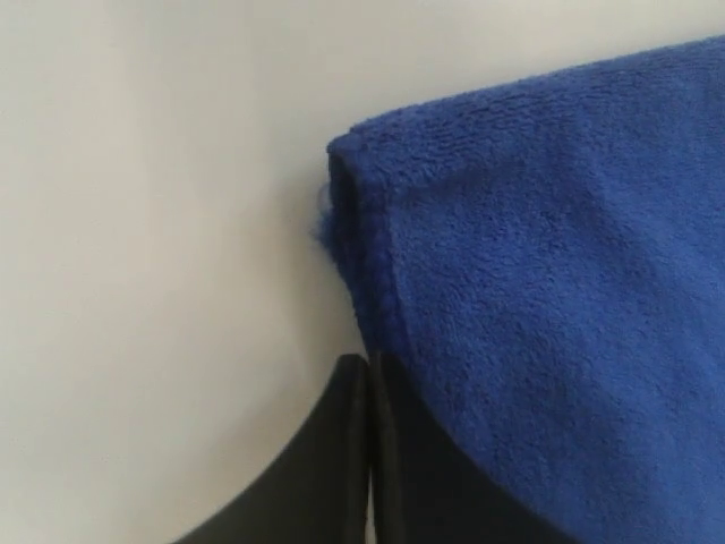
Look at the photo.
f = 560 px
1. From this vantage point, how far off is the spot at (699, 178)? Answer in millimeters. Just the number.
163
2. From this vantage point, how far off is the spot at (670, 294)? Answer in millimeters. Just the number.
159
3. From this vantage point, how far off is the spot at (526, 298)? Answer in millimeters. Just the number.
138
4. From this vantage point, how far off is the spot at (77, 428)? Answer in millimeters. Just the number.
119
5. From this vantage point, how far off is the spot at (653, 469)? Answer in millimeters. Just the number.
156
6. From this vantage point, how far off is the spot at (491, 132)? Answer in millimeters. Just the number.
130
